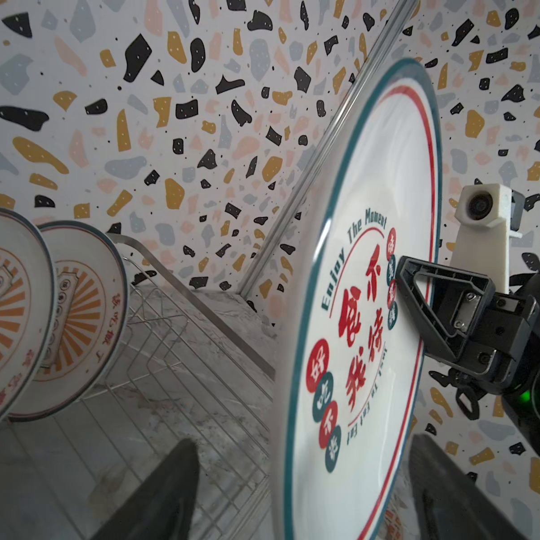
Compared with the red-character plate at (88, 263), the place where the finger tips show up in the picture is lower.
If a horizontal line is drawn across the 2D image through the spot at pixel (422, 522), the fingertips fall above it.
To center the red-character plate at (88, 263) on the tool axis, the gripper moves 216 mm left and 32 mm down.
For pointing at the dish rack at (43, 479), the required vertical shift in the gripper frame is down.
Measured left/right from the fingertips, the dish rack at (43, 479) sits 231 mm left.
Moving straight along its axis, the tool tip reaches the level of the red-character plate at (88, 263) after 225 mm.
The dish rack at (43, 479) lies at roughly 269 mm from the camera.
